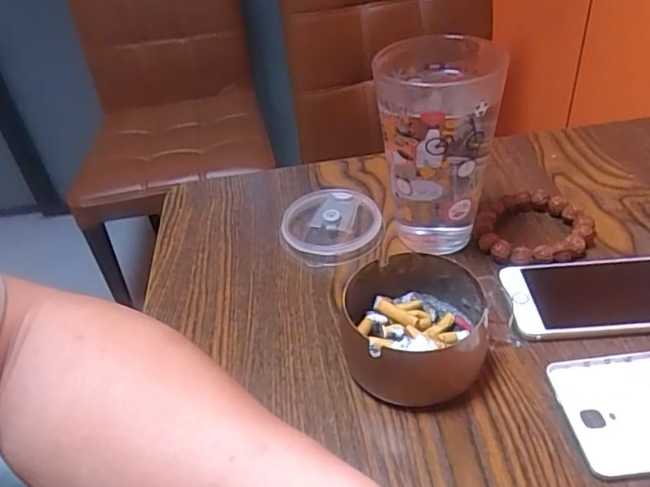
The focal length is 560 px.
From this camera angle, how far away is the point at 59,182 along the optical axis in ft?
5.996

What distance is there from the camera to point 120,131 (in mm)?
1412

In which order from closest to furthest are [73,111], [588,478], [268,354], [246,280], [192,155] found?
[588,478], [268,354], [246,280], [192,155], [73,111]

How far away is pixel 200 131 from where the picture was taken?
1371mm

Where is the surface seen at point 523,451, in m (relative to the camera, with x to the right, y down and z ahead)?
(0.107, 0.112, 0.301)

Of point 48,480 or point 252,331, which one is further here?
point 252,331

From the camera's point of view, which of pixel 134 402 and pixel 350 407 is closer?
pixel 134 402

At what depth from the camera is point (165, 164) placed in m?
1.331

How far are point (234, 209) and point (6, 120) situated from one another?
5.053ft

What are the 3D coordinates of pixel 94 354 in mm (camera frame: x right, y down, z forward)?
(-115, 55, 278)

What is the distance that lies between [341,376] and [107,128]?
1.268 metres

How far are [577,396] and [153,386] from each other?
0.768 feet

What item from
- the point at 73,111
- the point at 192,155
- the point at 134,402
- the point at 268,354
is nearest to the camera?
the point at 134,402

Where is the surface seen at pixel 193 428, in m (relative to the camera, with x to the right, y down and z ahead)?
(-0.057, 0.081, 0.245)

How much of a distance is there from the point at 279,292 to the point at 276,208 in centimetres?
10.4

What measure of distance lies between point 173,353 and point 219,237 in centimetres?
20.6

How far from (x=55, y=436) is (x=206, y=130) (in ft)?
3.841

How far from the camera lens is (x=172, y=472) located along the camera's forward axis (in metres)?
0.239

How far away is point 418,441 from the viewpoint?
1.021 feet

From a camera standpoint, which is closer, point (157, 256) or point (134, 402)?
point (134, 402)

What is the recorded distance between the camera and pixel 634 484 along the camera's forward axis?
280 mm

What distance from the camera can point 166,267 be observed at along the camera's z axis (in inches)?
17.75

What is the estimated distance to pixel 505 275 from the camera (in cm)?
39.9
